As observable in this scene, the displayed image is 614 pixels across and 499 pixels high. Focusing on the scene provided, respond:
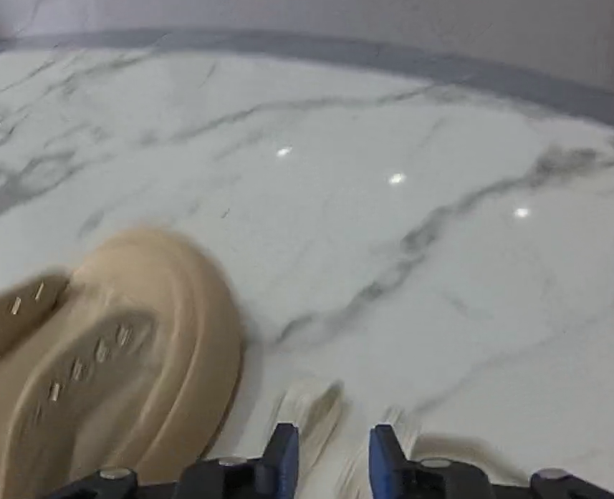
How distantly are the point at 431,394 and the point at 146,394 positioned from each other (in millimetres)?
138

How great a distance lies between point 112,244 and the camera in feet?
0.872

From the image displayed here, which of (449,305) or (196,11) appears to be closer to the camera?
(449,305)

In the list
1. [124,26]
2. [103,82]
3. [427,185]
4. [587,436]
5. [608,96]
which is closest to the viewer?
[587,436]

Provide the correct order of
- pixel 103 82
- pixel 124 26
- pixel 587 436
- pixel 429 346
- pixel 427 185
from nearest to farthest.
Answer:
pixel 587 436 → pixel 429 346 → pixel 427 185 → pixel 103 82 → pixel 124 26

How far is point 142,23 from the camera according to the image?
1804 mm

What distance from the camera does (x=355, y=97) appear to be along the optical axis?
1.556ft

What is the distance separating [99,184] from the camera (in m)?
0.418

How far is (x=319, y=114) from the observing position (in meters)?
0.456

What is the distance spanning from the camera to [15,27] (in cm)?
211.0

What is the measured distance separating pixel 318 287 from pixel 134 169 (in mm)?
207

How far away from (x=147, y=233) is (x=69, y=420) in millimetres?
113

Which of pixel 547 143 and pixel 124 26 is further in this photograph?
pixel 124 26

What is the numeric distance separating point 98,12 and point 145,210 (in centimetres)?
187.1

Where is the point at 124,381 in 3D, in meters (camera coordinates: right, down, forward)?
(-0.077, 0.054, 0.211)

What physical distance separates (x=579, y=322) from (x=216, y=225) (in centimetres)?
24.1

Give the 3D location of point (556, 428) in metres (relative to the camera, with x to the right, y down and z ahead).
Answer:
(0.123, 0.086, 0.234)

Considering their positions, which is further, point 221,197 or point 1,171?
point 1,171

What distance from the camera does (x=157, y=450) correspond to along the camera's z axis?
21.1 centimetres

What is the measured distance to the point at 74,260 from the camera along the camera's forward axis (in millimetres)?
356

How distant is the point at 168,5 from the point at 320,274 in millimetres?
1710

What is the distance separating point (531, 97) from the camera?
4.128ft

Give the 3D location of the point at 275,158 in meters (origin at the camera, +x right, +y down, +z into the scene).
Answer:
(-0.025, -0.071, 0.414)
